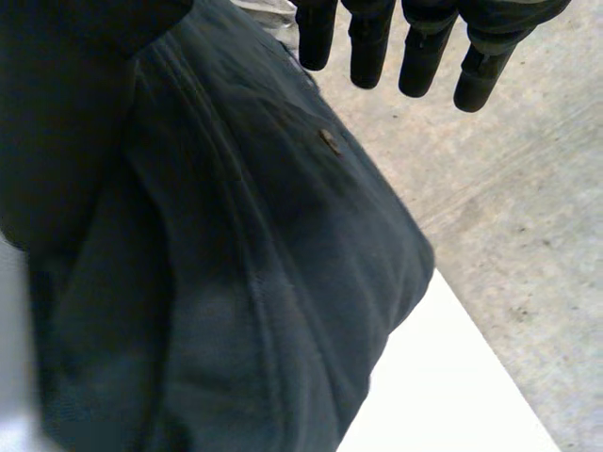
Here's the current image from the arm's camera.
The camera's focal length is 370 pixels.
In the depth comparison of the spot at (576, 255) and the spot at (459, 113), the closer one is the spot at (576, 255).
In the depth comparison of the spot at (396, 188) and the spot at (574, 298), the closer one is the spot at (574, 298).
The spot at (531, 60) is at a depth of sixty-three centimetres.
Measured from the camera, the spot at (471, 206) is sixty-five centimetres away.
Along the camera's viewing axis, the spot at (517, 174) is sixty-two centimetres out.
